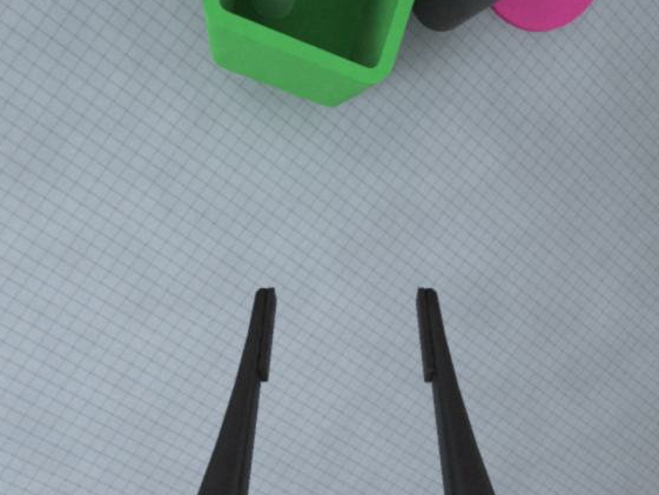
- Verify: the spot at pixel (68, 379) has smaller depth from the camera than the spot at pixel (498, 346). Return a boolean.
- true
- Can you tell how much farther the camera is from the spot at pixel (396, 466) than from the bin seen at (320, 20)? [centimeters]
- 5.9 cm
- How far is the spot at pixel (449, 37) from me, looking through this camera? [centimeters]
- 31.6 cm
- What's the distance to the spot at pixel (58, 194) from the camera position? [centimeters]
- 28.6 cm
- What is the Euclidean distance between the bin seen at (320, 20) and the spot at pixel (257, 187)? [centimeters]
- 10.4 cm
